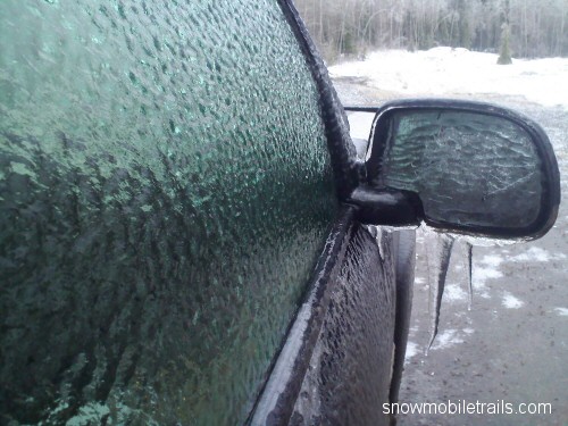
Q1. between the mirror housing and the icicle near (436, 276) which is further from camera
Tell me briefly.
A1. The icicle is the farther one.

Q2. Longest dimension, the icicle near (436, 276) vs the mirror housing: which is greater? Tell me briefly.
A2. The mirror housing is bigger.

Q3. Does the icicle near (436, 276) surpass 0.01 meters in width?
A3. Yes.

